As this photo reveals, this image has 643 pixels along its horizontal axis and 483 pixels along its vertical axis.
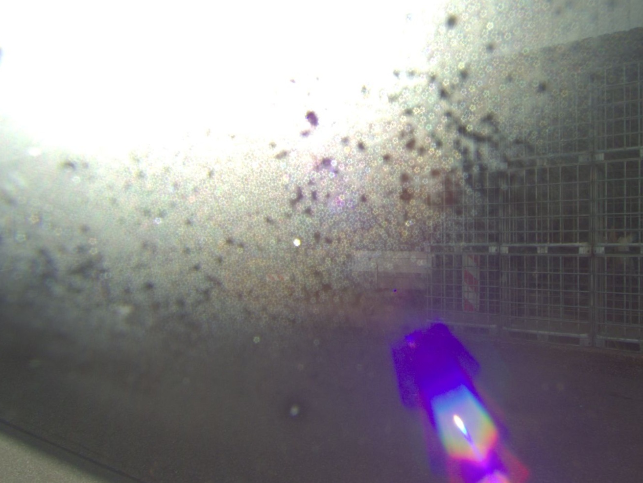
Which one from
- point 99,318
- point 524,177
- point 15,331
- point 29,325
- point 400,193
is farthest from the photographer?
point 400,193

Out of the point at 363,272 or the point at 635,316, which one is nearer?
the point at 635,316

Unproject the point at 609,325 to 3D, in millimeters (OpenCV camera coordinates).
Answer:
(4282, 1197, 6794)

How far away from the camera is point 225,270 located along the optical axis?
37.9 feet

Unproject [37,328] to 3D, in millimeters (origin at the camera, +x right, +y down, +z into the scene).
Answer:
(-4764, 1404, 8624)

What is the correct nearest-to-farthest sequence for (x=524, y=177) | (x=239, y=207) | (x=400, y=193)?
(x=524, y=177) → (x=239, y=207) → (x=400, y=193)

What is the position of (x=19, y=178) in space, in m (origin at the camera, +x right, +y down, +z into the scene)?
(-15.92, -3.24, 27.11)

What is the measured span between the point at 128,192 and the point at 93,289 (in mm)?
18654

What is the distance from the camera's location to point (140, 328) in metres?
8.29

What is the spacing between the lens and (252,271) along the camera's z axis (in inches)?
431

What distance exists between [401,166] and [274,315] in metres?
12.9

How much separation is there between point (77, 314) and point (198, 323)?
9.97ft

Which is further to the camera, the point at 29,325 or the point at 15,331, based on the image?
the point at 29,325

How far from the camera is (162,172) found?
25570 mm

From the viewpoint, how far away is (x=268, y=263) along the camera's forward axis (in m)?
11.2

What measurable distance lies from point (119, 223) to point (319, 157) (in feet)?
35.7

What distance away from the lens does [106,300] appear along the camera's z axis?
11.8 m

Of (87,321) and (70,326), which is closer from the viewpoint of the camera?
(70,326)

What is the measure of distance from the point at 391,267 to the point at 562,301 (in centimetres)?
327

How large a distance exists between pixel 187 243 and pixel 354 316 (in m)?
6.14

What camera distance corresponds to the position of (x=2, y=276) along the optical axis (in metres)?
16.3

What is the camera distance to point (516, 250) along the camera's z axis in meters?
6.86

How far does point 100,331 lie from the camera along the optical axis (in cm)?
809
